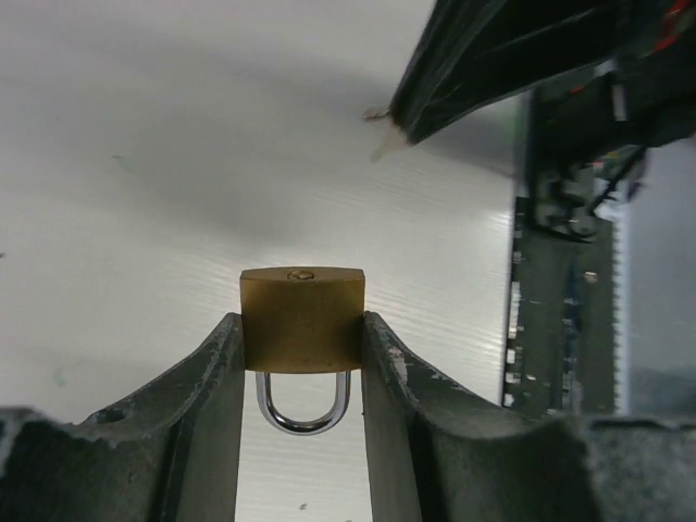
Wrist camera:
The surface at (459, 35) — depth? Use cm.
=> 15.6 cm
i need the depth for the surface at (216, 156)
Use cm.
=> 31.9 cm
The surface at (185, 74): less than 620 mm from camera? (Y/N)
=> Y
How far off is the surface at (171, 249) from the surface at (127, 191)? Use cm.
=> 4.6 cm
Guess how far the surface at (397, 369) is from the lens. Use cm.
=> 9.8 cm
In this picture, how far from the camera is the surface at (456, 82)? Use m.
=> 0.170 m
